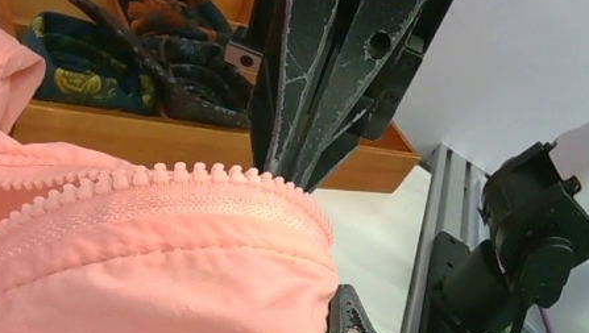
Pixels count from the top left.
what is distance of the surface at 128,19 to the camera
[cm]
47.1 cm.
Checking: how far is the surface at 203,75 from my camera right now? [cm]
46.4 cm.
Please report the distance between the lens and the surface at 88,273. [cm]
10.5 cm.
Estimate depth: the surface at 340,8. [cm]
20.3 cm.
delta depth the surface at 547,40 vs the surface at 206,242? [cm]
53.0 cm.
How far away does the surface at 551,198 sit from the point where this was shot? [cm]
36.2 cm.
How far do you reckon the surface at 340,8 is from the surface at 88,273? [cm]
13.4 cm.
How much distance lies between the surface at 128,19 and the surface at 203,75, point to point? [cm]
7.4 cm.
